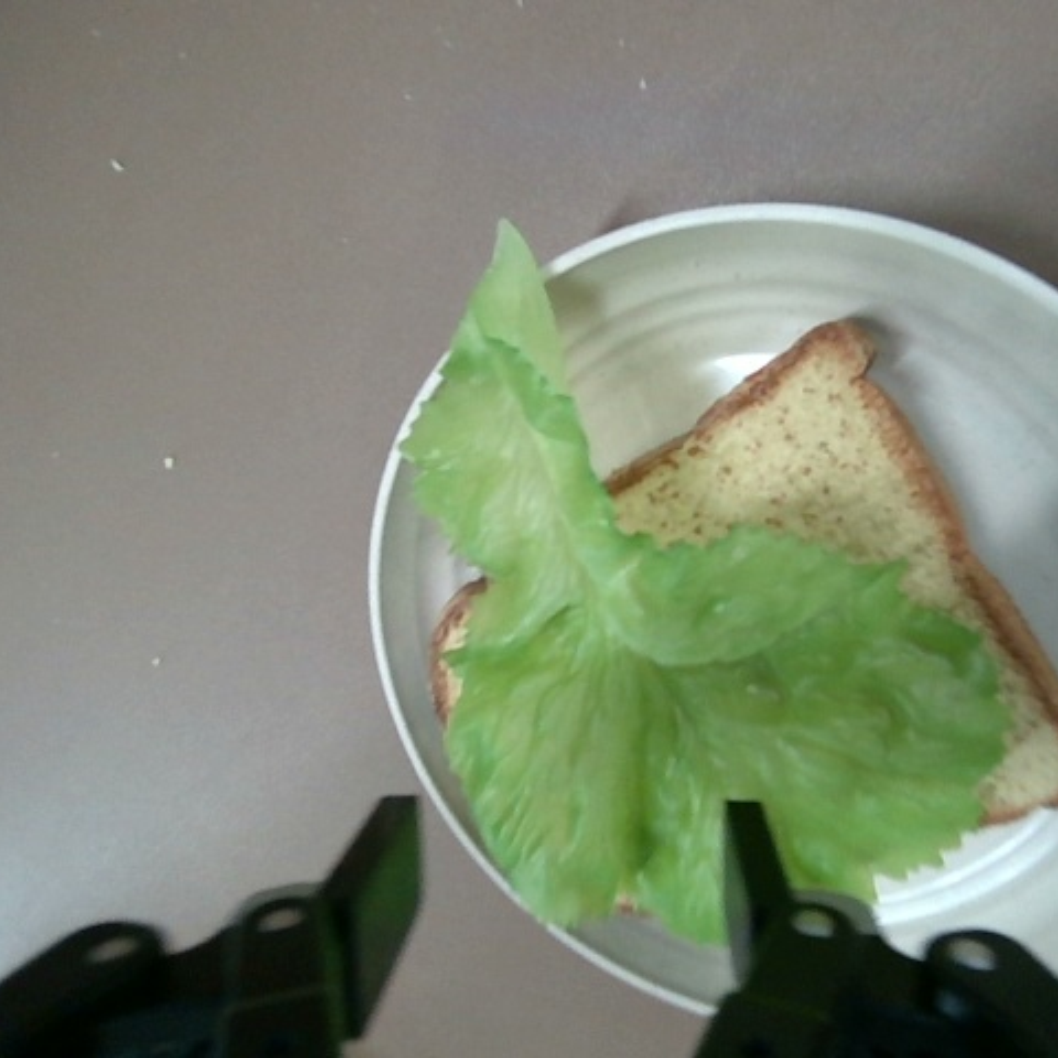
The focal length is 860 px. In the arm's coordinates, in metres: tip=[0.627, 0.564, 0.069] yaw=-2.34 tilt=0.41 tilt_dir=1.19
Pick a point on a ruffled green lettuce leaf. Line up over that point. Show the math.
Ruffled green lettuce leaf: at (671, 684)
Going straight down, the gripper lands at: (619, 783)
Gap right in the image ≈ 0.010 m
Gap up in the image ≈ 0.022 m
Image right, in the arm's axes = (cos(yaw), sin(yaw)) = (cos(-2.34), sin(-2.34)) = (-0.696, -0.718)
Image up, in the arm's axes = (-sin(yaw), cos(yaw)) = (0.718, -0.696)
Move = gap right × image right + gap up × image up = 0.010 × (-0.696, -0.718) + 0.022 × (0.718, -0.696) = (0.009, -0.022) m
Target = tip + move = (0.627, 0.564) + (0.009, -0.022) = (0.636, 0.542) m
Length of the move = √(0.009² + (-0.022)²) = 0.024 m
Lined up before moving (within 0.02 m)? 0.024 ≥ 0.02, so no
